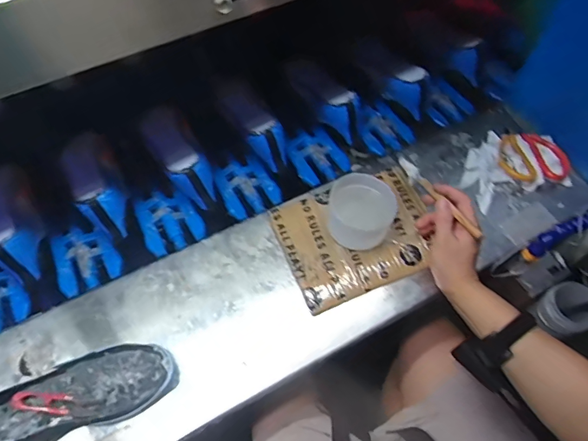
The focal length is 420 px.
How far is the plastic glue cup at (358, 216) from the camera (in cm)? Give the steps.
Edge pixels: (362, 173), (362, 250)
True span: about 11.4 cm
Span in the image = 250 - 173 = 77 px
Depth = focal length * true span / span in the image = 420 * 11.4 / 77 = 62.2 cm
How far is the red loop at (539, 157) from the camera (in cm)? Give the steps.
Edge pixels: (532, 133), (561, 182)
True span: about 9.6 cm
Span in the image = sqrt((561 - 532)^2 + (182 - 133)^2) = 57 px
Depth = focal length * true span / span in the image = 420 * 9.6 / 57 = 70.7 cm
